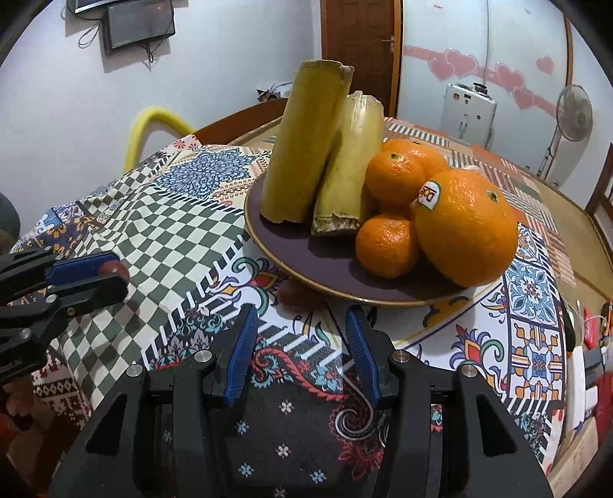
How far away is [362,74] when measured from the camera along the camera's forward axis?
195.3cm

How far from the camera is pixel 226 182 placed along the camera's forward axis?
247 millimetres

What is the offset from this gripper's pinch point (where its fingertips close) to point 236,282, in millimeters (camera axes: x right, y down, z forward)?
(-42, -18, 21)

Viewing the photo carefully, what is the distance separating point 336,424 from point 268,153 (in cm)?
30.3

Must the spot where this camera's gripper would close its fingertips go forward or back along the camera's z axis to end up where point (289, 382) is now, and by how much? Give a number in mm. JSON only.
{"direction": "back", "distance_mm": 25}

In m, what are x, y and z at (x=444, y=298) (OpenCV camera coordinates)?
(0.074, 0.022, 0.104)

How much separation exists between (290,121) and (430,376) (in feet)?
0.47

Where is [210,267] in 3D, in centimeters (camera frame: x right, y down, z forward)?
(-6.3, 0.9, 16.0)

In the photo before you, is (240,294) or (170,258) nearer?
(240,294)

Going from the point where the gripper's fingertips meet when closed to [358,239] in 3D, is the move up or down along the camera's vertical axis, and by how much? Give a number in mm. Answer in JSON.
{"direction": "up", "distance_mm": 45}

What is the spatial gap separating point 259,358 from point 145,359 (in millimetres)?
72

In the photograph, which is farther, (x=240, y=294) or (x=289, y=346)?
(x=240, y=294)

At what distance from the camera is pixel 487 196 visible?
0.267ft

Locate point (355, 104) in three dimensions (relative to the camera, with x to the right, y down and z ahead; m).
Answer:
(0.039, -0.106, 0.140)

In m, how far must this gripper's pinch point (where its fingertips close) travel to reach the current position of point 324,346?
0.02

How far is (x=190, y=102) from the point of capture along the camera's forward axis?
1127 mm

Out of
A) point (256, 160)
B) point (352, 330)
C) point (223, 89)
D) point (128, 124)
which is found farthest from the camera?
point (223, 89)

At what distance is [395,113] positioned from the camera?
64.63 inches

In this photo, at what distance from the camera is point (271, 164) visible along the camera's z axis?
0.471ft

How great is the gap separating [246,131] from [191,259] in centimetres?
87.5

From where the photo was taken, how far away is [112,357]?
0.11m

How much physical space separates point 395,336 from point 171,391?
0.11m

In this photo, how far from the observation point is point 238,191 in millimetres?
231

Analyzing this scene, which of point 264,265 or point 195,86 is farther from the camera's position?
point 195,86

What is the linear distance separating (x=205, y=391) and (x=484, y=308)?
0.17m

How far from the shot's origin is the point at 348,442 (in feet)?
0.27

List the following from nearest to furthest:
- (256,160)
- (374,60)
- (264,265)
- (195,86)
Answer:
(264,265)
(256,160)
(195,86)
(374,60)
